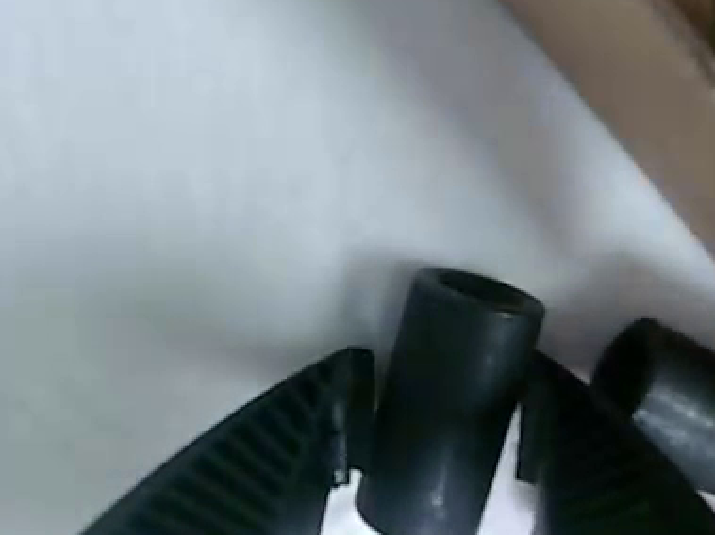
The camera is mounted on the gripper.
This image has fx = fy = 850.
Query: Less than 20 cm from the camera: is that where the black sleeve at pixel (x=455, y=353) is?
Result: yes
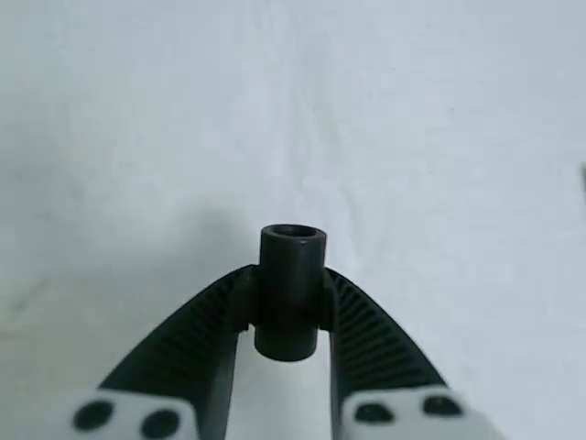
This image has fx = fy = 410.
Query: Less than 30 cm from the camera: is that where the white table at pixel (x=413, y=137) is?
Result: yes
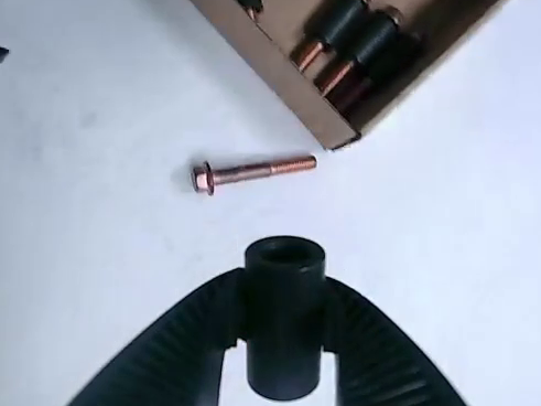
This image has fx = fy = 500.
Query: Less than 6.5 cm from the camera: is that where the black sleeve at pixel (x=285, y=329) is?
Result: no
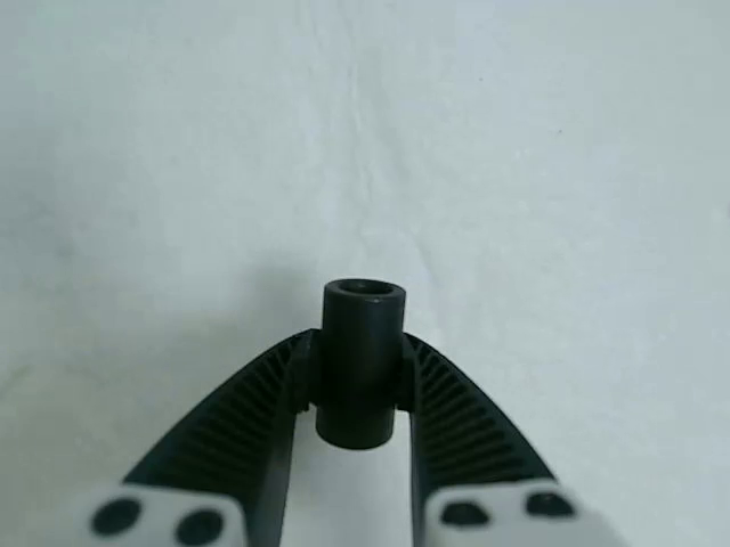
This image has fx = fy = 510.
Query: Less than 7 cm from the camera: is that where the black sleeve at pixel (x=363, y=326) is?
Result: no
